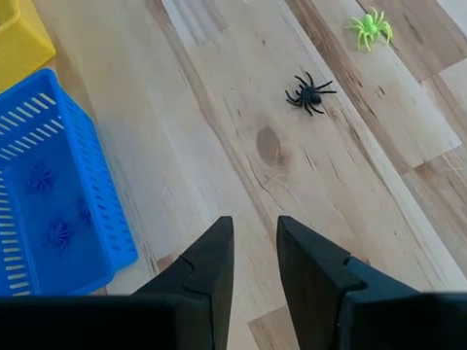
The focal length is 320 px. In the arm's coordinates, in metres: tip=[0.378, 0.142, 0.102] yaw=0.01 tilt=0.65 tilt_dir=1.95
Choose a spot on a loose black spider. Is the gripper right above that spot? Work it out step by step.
Loose black spider: pixel (309, 94)
Where the gripper would land: (288, 240)
Gap right in the picture: about 0.021 m
Gap up in the picture: about 0.103 m
Picture right, in the arm's axes = (cos(yaw), sin(yaw)) = (cos(0.01), sin(0.01)) = (1.000, 0.010)
Picture up, in the arm's axes = (-sin(yaw), cos(yaw)) = (-0.010, 1.000)
Move = gap right * picture right + gap up * picture up = 0.021 * (1.000, 0.010) + 0.103 * (-0.010, 1.000) = (0.020, 0.103) m
Target = tip + move = (0.378, 0.142) + (0.020, 0.103) = (0.398, 0.245) m
Distance to move = sqrt(0.020^2 + 0.103^2) = 0.105 m
Lined up (within 0.02 m)? 0.105 >= 0.02, so no
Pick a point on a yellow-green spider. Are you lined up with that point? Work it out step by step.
Yellow-green spider: pixel (369, 27)
Where the gripper would land: (288, 240)
Gap right in the picture: about 0.066 m
Gap up in the picture: about 0.150 m
Picture right, in the arm's axes = (cos(yaw), sin(yaw)) = (cos(0.01), sin(0.01)) = (1.000, 0.010)
Picture up, in the arm's axes = (-sin(yaw), cos(yaw)) = (-0.010, 1.000)
Move = gap right * picture right + gap up * picture up = 0.066 * (1.000, 0.010) + 0.150 * (-0.010, 1.000) = (0.065, 0.151) m
Target = tip + move = (0.378, 0.142) + (0.065, 0.151) = (0.443, 0.293) m
Distance to move = sqrt(0.065^2 + 0.151^2) = 0.164 m
Lined up (within 0.02 m)? 0.164 >= 0.02, so no
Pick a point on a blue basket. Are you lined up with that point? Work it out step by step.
Blue basket: pixel (18, 194)
Where the gripper would land: (288, 240)
Gap right in the picture: about -0.222 m
Gap up in the picture: about 0.039 m
Picture right, in the arm's axes = (cos(yaw), sin(yaw)) = (cos(0.01), sin(0.01)) = (1.000, 0.010)
Picture up, in the arm's axes = (-sin(yaw), cos(yaw)) = (-0.010, 1.000)
Move = gap right * picture right + gap up * picture up = -0.222 * (1.000, 0.010) + 0.039 * (-0.010, 1.000) = (-0.222, 0.037) m
Target = tip + move = (0.378, 0.142) + (-0.222, 0.037) = (0.156, 0.179) m
Distance to move = sqrt((-0.222)^2 + 0.037^2) = 0.225 m
Lined up (within 0.02 m)? 0.225 >= 0.02, so no
